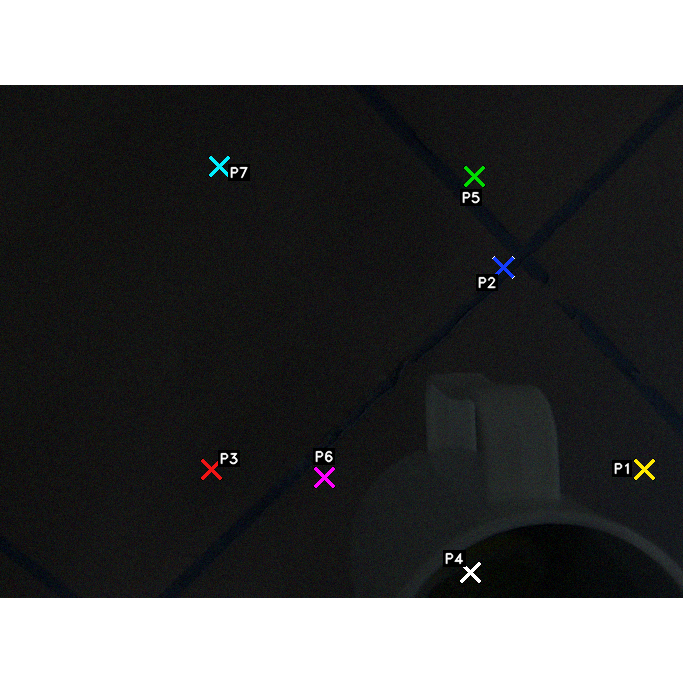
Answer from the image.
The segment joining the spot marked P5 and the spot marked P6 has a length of 23.0 cm.
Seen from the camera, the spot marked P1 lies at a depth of 41.7 cm.
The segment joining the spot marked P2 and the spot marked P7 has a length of 19.9 cm.
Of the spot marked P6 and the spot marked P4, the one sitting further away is the spot marked P6.
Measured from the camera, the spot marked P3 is 39.1 cm away.
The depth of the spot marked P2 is 38.1 cm.
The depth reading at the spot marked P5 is 36.8 cm.
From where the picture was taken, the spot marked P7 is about 35.4 cm away.
